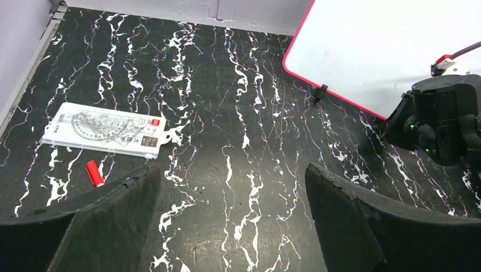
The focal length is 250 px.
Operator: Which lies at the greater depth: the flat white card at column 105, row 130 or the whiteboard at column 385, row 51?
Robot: whiteboard
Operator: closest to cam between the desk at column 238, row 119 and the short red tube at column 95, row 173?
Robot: short red tube
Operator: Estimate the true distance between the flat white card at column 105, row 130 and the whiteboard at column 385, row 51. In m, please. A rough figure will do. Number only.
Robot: 0.55
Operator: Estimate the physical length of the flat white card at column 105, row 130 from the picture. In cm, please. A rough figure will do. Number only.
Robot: 19
